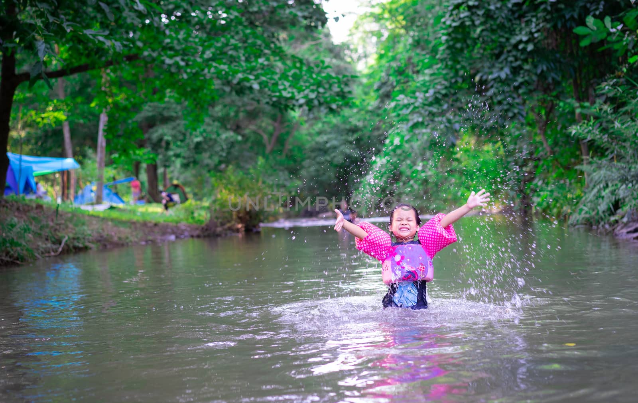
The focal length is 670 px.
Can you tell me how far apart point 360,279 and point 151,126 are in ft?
92.4

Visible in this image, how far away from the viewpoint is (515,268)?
33.2 ft

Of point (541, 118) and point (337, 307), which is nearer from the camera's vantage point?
point (337, 307)

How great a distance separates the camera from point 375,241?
274 inches

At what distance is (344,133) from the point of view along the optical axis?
44.2m

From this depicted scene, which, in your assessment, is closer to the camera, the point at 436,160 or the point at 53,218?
the point at 53,218

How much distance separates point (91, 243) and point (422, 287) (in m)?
13.4

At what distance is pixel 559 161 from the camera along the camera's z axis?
1956 centimetres

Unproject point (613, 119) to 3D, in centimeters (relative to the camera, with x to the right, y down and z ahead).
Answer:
(610, -170, 1378)

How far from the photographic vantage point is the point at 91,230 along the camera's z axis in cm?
1889

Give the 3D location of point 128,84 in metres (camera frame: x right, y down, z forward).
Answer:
(-9.71, -5.98, 34.03)

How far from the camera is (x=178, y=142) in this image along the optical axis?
108ft

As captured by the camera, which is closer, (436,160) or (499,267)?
(499,267)

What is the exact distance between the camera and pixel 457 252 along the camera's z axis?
13.5 meters

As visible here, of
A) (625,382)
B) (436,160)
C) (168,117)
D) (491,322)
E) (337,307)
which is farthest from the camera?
(168,117)

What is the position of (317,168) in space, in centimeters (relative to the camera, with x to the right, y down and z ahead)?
(-13, -227, 4641)

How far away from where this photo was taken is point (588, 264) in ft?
32.5

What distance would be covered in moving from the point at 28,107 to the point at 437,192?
2044cm

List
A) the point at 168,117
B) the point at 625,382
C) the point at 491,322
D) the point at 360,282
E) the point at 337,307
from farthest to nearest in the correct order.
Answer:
1. the point at 168,117
2. the point at 360,282
3. the point at 337,307
4. the point at 491,322
5. the point at 625,382

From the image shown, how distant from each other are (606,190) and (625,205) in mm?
520

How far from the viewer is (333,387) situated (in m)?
4.05

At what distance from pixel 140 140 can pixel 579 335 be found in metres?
32.8

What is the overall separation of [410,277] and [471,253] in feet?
22.2
